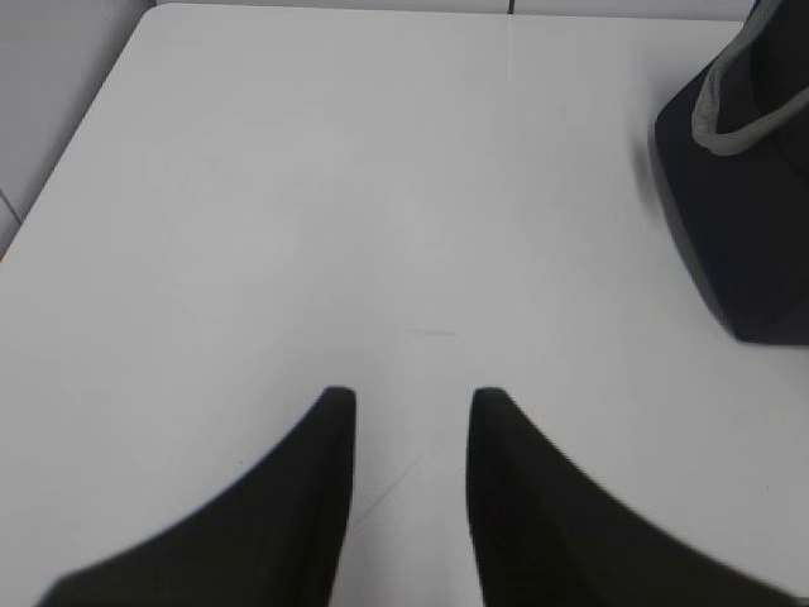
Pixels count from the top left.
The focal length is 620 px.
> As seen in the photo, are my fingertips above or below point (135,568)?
In the photo, the fingertips are above point (135,568).
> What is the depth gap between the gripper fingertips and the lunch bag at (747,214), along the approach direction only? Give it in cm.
Estimated 30.5 cm.
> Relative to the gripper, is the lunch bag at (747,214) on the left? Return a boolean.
false
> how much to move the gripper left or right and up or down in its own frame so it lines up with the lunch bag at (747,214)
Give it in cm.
Move the gripper 22.3 cm to the right and 3.4 cm down.
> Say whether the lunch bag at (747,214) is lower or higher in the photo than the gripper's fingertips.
In the photo, the lunch bag at (747,214) appears higher than the gripper's fingertips.
